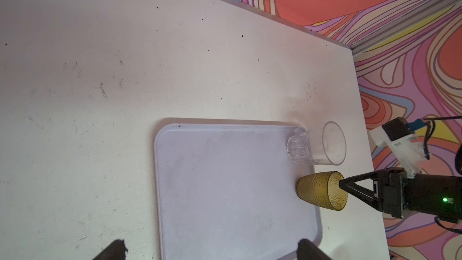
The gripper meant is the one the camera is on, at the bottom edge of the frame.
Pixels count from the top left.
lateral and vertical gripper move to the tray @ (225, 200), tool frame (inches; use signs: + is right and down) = (+1.1, +5.2)
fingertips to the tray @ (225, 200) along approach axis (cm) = 18.8
